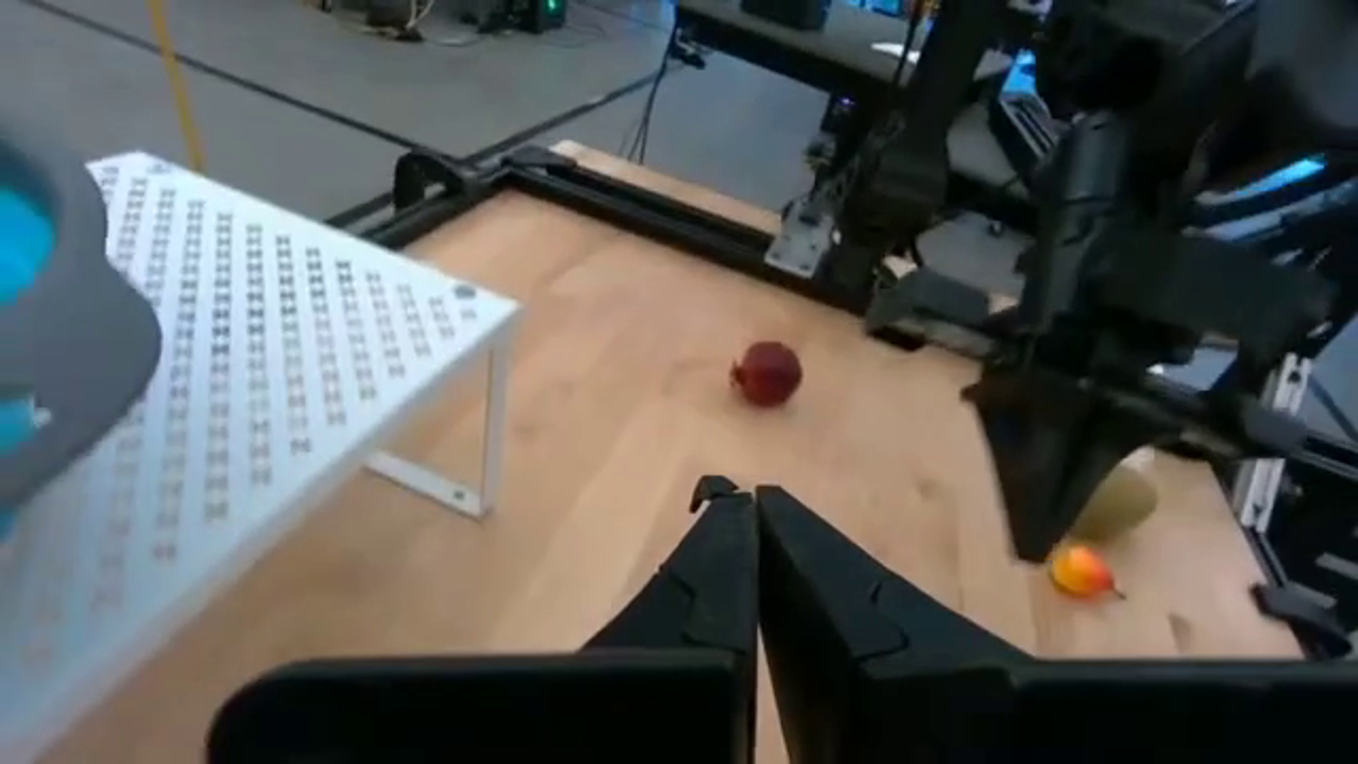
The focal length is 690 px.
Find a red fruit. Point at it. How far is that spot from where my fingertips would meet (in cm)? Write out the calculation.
Where the fingertips would meet: at (747, 509), depth ≈ 11.0 cm
Red fruit: at (767, 374), depth ≈ 50.8 cm
Ahead = object depth - fingertip depth = 50.8 - 11.0 = 39.8 cm
Right of the fingertips ≈ 5.1 cm
Down from the fingertips ≈ -3.0 cm
Total distance = √(ahead² + right² + down²) = √(39.8² + 5.1² + (-3.0)²) = 40.2 cm
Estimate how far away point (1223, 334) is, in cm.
23.6
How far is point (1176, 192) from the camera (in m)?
0.270
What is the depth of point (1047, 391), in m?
0.274
